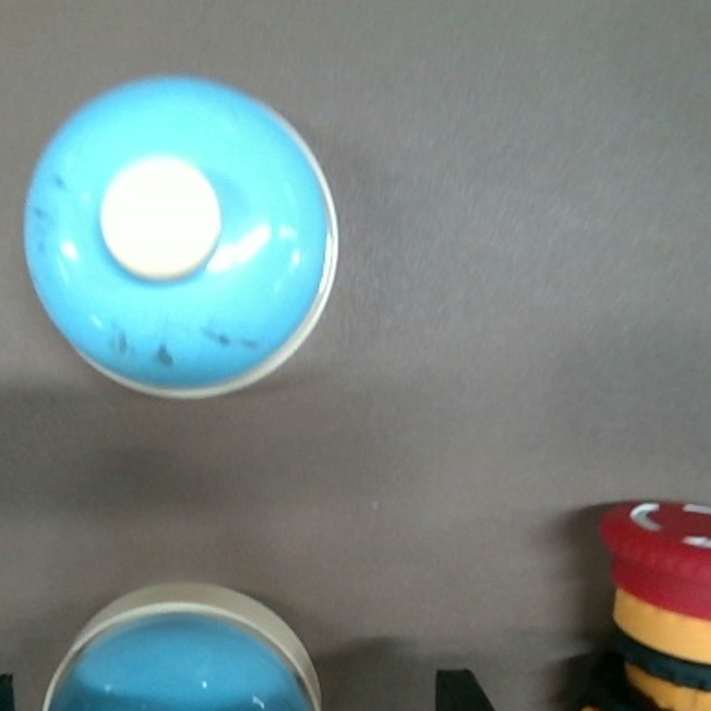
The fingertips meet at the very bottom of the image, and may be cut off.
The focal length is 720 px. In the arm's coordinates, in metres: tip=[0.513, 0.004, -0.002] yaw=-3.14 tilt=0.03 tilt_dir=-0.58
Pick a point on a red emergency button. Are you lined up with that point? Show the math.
Red emergency button: at (704, 562)
Where the gripper would land: (224, 685)
Error right in the image ≈ 0.092 m
Error up in the image ≈ 0.036 m
Image right, in the arm's axes = (cos(yaw), sin(yaw)) = (cos(-3.14), sin(-3.14)) = (-1.000, -0.002)
Image up, in the arm's axes = (-sin(yaw), cos(yaw)) = (0.002, -1.000)
Move = error right × image right + error up × image up = 0.092 × (-1.000, -0.002) + 0.036 × (0.002, -1.000) = (-0.092, -0.036) m
New position = tip + move = (0.513, 0.004) + (-0.092, -0.036) = (0.421, -0.032) m
Distance to move = √((-0.092)² + (-0.036)²) = 0.099 m
Lined up (within 0.02 m)? 0.099 ≥ 0.02, so no
